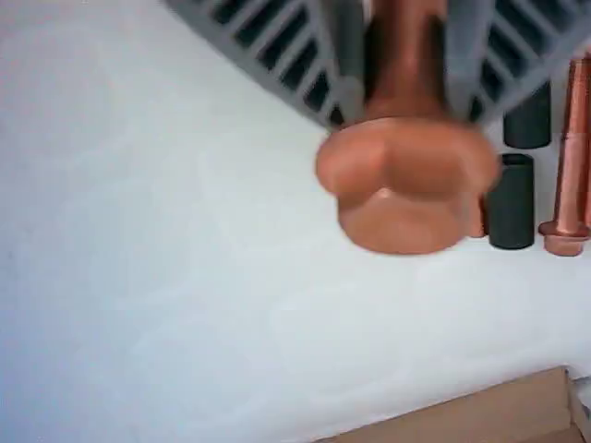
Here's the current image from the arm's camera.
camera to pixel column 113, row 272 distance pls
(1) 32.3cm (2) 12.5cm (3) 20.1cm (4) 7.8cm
1
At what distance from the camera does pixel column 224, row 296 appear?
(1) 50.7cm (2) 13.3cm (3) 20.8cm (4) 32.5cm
4
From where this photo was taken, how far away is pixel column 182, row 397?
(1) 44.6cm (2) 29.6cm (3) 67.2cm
2
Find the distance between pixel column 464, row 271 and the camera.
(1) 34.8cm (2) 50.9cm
1
